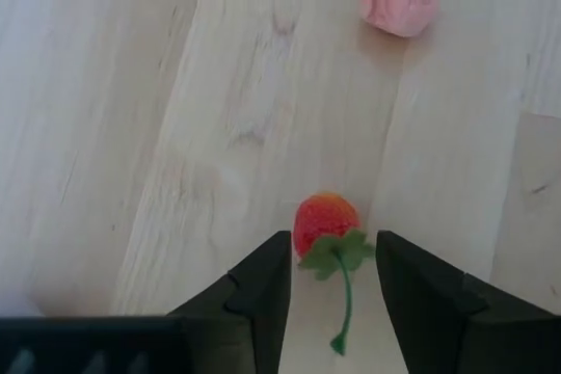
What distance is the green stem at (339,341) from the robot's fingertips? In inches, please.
1.5 in

